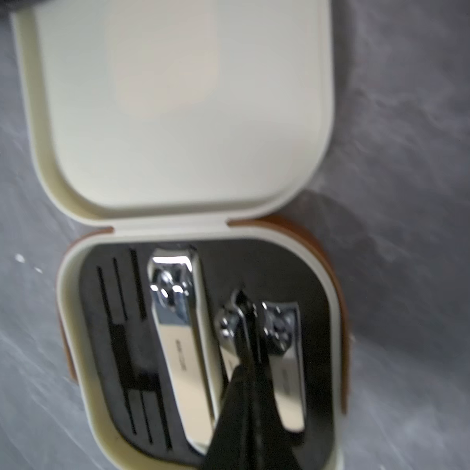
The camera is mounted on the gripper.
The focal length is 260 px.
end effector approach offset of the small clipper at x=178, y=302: 0.3 inches
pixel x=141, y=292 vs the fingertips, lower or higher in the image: higher
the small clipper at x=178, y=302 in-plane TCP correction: left: 0.8 inches and up: 1.0 inches
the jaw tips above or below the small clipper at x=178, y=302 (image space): below
